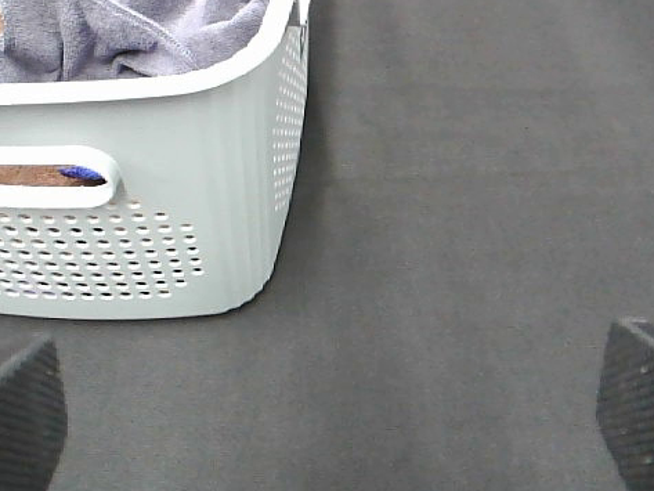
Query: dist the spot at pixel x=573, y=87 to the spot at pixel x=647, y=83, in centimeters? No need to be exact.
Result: approx. 6 cm
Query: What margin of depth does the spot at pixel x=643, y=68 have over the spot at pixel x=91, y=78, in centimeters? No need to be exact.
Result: approx. 11 cm
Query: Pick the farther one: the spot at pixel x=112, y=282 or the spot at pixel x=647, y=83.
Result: the spot at pixel x=647, y=83
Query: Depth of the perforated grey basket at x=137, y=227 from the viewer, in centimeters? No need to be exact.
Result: approx. 33 cm
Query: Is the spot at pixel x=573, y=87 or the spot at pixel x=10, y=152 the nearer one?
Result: the spot at pixel x=10, y=152
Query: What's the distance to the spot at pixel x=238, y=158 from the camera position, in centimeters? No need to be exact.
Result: approx. 30 cm
